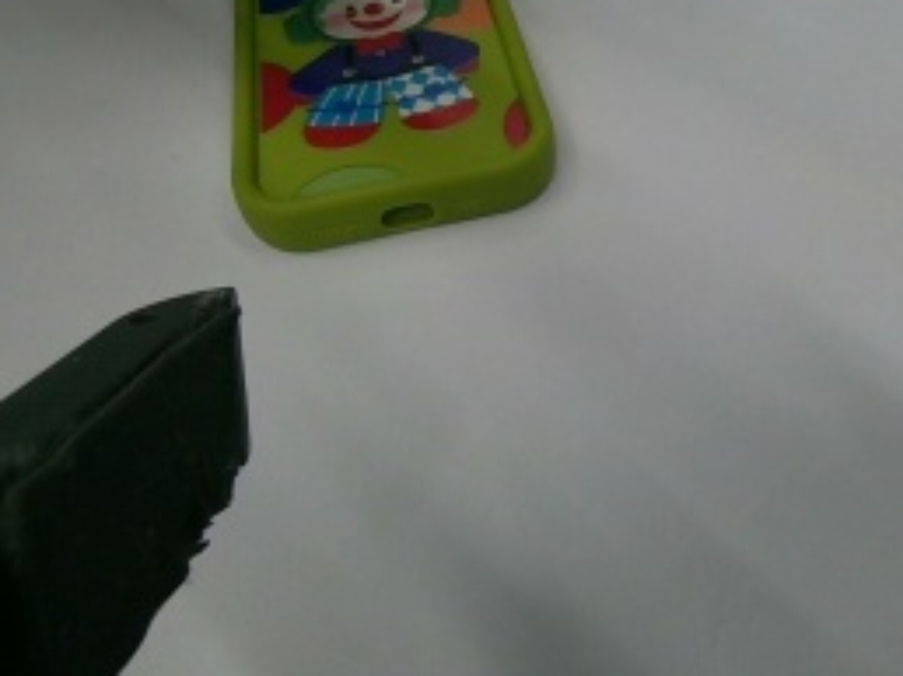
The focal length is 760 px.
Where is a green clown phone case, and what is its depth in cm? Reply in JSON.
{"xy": [393, 117], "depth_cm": 18.6}
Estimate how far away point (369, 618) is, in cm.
12.9
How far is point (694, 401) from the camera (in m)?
0.150
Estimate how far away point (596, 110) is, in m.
0.200
